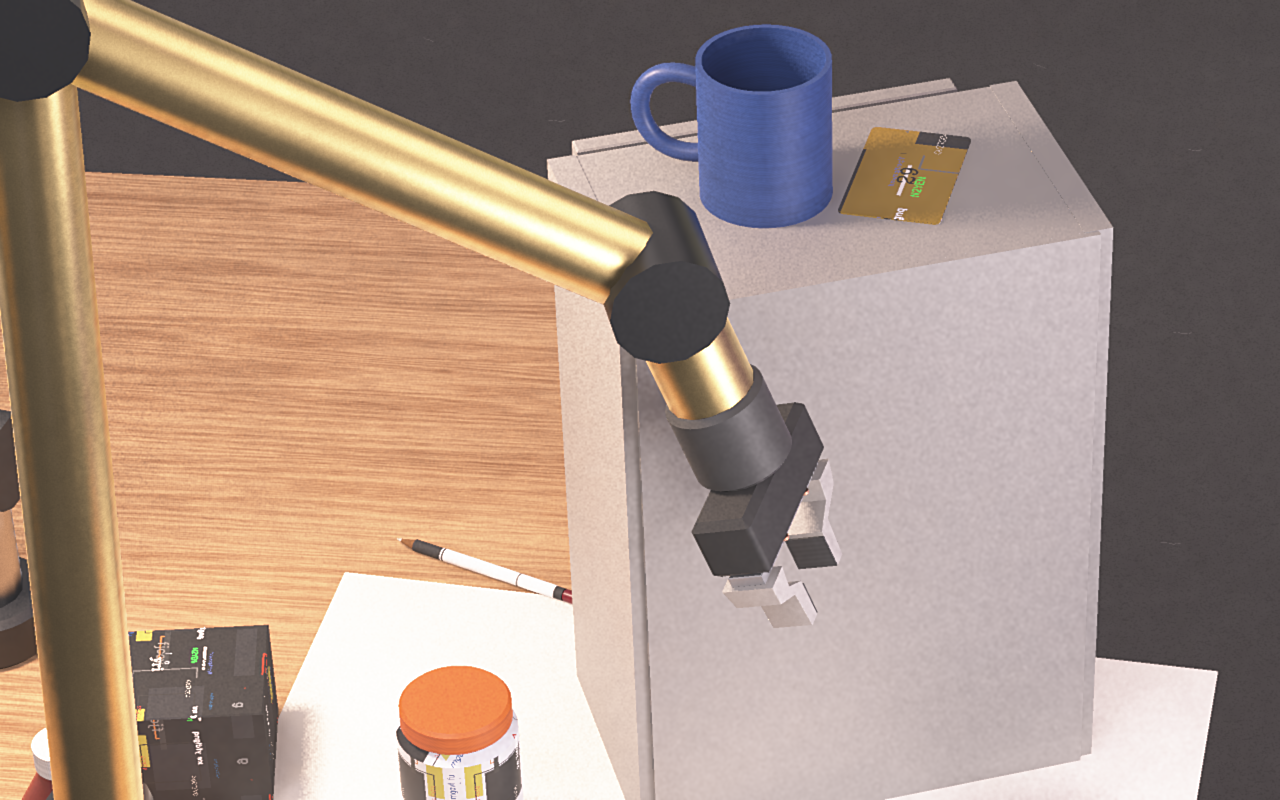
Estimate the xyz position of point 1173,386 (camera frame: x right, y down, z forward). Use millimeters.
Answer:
(506, -13, 3761)

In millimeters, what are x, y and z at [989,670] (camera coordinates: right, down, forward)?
(192, 148, 2177)

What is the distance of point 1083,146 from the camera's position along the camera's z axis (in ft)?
13.49

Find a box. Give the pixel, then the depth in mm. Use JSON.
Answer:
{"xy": [206, 712], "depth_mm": 2192}

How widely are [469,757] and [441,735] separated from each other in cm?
2.1

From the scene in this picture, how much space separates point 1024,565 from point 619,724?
0.24m

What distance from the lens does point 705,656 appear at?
6.952 ft

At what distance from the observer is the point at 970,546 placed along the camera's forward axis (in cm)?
212.3

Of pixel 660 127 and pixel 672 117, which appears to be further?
pixel 672 117

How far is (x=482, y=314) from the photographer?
2.62m

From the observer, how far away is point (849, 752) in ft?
7.17

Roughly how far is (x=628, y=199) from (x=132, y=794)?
15.09 inches

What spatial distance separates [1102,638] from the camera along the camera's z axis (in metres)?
3.46

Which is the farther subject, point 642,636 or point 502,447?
point 502,447

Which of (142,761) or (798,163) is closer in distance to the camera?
(798,163)

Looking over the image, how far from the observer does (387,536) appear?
2.42 metres

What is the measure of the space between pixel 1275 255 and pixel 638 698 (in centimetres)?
193.8

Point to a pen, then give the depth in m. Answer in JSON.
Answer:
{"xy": [489, 569], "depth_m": 2.382}

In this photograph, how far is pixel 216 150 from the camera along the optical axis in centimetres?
416.5
